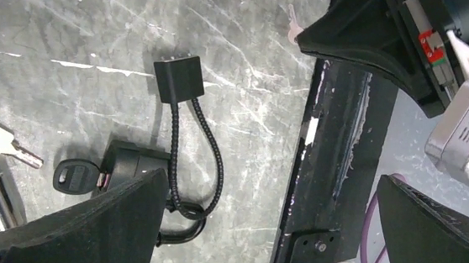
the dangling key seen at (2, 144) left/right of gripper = left
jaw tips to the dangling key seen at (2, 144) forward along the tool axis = 6.3 cm
